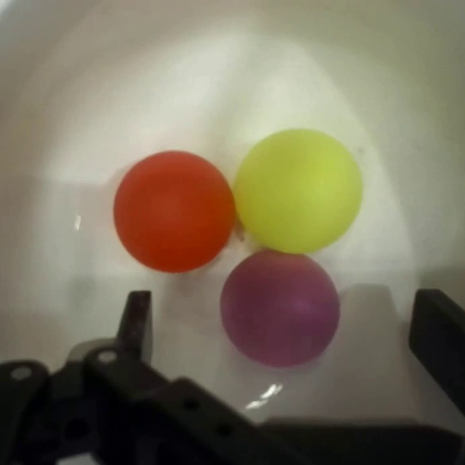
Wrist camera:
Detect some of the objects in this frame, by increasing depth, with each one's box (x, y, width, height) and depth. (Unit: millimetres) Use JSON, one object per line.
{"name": "yellow ball", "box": [233, 129, 129, 124], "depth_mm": 143}
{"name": "red ball", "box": [114, 151, 122, 121], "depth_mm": 147}
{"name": "purple ball", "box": [220, 251, 120, 117], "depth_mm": 149}

